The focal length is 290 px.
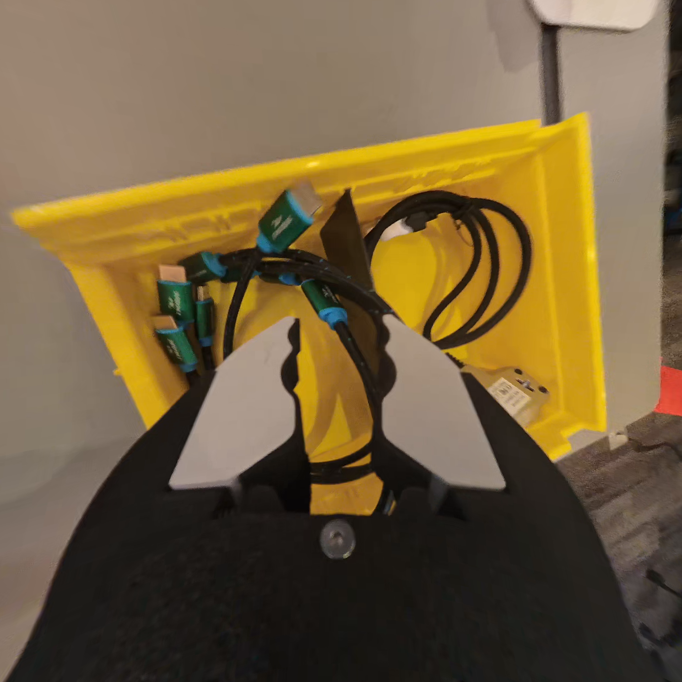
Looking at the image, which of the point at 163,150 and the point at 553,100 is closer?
the point at 163,150

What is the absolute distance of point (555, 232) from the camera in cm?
19.6

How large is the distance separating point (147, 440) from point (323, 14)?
0.300 meters

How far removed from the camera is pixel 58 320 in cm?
19.0

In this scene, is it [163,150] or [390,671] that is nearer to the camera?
[390,671]

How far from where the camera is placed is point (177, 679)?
3.6 centimetres

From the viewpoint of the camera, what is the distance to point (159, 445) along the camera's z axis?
69mm

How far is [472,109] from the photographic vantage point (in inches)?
10.08

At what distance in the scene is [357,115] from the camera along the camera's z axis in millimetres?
228

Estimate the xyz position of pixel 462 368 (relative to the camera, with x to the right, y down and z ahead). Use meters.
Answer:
(0.105, 0.023, 0.247)

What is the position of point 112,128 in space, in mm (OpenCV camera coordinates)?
(-147, -137, 184)

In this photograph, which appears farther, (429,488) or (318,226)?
(318,226)

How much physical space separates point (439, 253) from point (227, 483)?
0.259 metres

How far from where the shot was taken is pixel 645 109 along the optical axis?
31.6 centimetres

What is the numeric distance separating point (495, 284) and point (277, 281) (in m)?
0.178

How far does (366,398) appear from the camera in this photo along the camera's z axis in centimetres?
26.4

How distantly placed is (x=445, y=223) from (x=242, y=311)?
0.194 meters

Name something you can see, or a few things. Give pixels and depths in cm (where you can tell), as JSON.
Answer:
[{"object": "black divider", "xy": [345, 236], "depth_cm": 18.3}, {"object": "green-and-blue HDMI plug", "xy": [323, 299], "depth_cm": 15.7}, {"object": "silver adapter box", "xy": [517, 395], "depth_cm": 22.9}, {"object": "coiled black cable", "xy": [476, 258]}, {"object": "yellow bin", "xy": [554, 177], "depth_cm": 18.5}]
